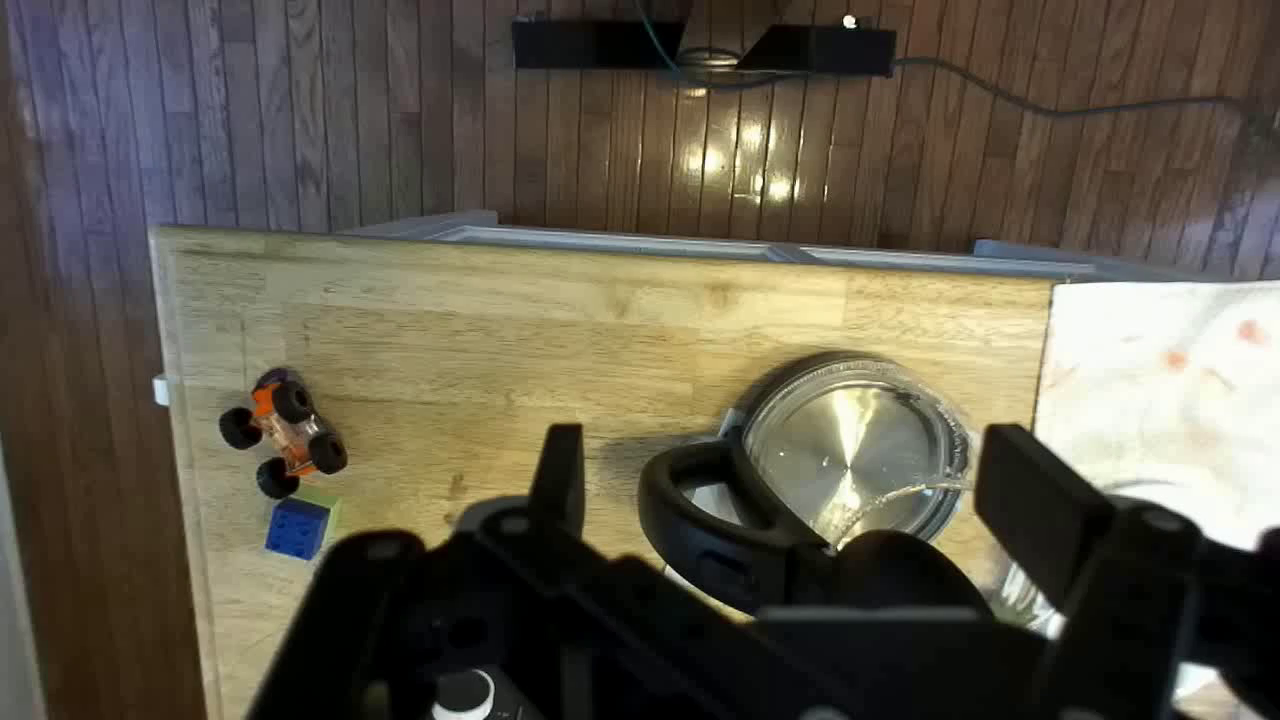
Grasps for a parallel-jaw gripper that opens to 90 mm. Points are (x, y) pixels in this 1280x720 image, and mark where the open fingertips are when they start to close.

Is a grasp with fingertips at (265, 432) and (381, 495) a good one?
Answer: No

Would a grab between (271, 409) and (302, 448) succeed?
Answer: No

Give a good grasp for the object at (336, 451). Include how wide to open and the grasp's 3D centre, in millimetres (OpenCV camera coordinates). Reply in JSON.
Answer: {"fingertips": [[242, 395], [354, 468]], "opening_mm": 90, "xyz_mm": [-241, 47, 511]}

